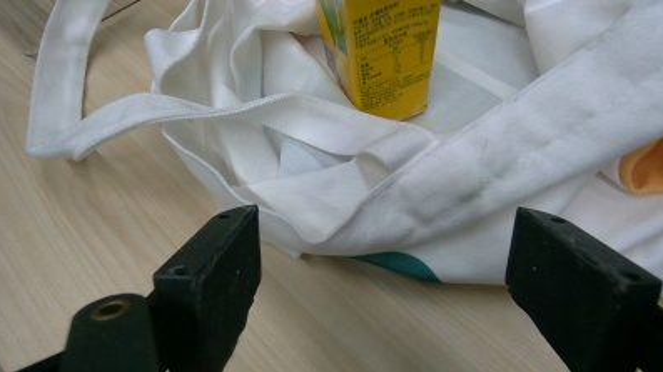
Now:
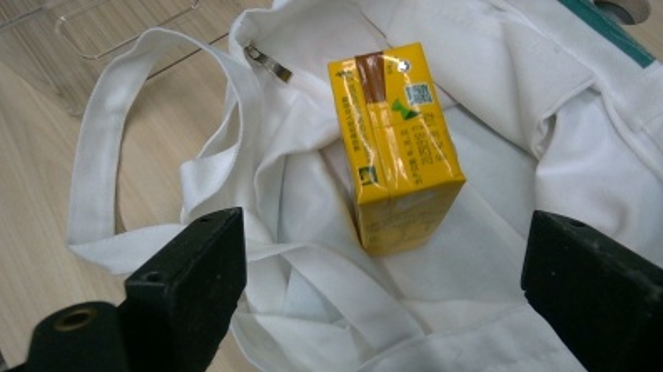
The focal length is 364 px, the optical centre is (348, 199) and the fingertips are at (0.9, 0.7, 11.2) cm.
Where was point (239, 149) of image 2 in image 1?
[207, 25]
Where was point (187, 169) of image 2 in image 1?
[153, 36]
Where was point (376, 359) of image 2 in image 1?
[391, 178]
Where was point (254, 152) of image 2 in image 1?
[227, 35]
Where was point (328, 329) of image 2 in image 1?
[330, 170]
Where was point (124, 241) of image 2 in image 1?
[89, 122]
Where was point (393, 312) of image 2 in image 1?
[402, 128]
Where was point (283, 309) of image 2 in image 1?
[277, 175]
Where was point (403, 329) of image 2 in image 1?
[415, 139]
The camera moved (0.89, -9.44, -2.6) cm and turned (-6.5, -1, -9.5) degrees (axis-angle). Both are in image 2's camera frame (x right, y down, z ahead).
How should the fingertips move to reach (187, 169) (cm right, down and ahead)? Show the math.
In image 1: (153, 36)
Lens distortion: small
Without the rotation = (153, 36) rotated by (6.5, 1, 9.5) degrees = (183, -47)
Parallax in y = -47 - 169 = -216 px
Pixels from centre = -47 - 199 = -246 px
Depth = (focal length · move down - pixels from centre · move ahead) / parallax = (364 · (-9.44) - (-246) · (-2.6)) / (-216) = (-3436.16 - 639.6) / (-216) = -4075.76 / (-216) = 18.9 cm
Right of the camera = (x - centre x) · depth / focal length = (187 - 348) · 18.9 / 364 = -8.4 cm
Down from the camera = (y - centre y) · depth / focal length = (169 - 199) · 18.9 / 364 = -1.6 cm
Offset = (right, down, depth) - fingertips = (-8.4, -1.6, 18.9) - (0.9, 0.7, 11.2) = (-9.3, -2.3, 7.7) cm
Between the fingers? no
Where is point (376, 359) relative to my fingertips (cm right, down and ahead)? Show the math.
In image 1: (391, 178)
Lens distortion: small
Without the rotation = (391, 178) rotated by (6.5, 1, 9.5) degrees = (404, 144)
Parallax in y = 144 - 359 = -215 px
Pixels from centre = 144 - 199 = -55 px
Depth = (focal length · move down - pixels from centre · move ahead) / parallax = (364 · (-9.44) - (-55) · (-2.6)) / (-215) = (-3436.16 - 143) / (-215) = -3579.16 / (-215) = 16.6 cm
Right of the camera = (x - centre x) · depth / focal length = (376 - 348) · 16.6 / 364 = 1.3 cm
Down from the camera = (y - centre y) · depth / focal length = (359 - 199) · 16.6 / 364 = 7.3 cm
Offset = (right, down, depth) - fingertips = (1.3, 7.3, 16.6) - (0.9, 0.7, 11.2) = (0.4, 6.6, 5.4) cm
Between the fingers? no
